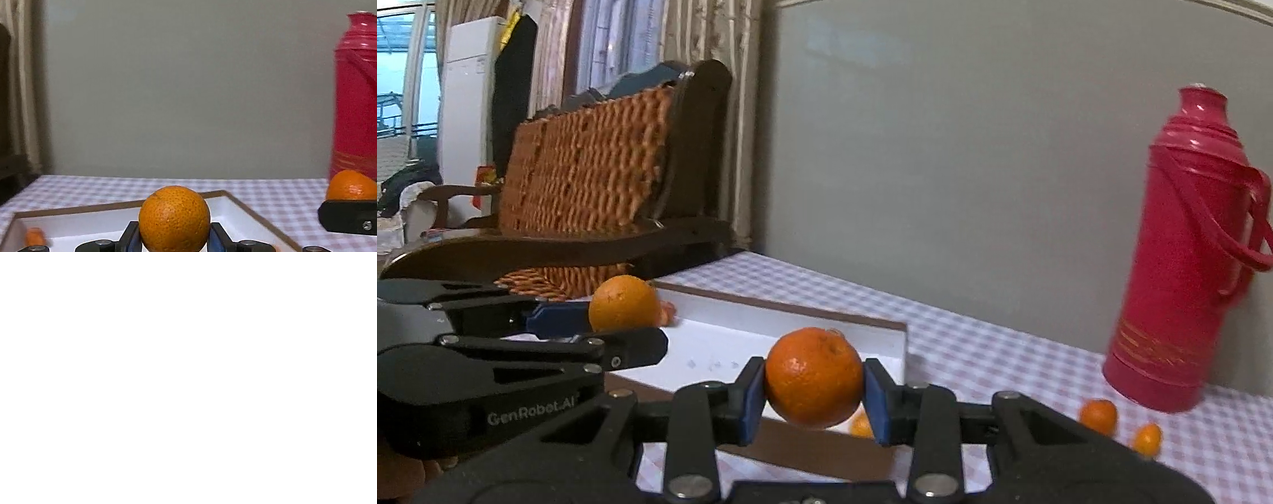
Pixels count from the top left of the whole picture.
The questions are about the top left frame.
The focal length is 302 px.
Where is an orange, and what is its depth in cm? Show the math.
Pixel: (174, 223)
Endpoints: (138, 224), (210, 224)
Size in the image = 210 - 138 = 72 px
Actual size ≈ 3.4 cm
Depth = focal length × actual size / size in the image = 302 × 3.4 / 72 = 14.3 cm
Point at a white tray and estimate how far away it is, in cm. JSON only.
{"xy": [238, 211], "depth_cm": 43.5}
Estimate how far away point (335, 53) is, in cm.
53.3
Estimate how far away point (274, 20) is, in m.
0.613
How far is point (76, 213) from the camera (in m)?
0.416
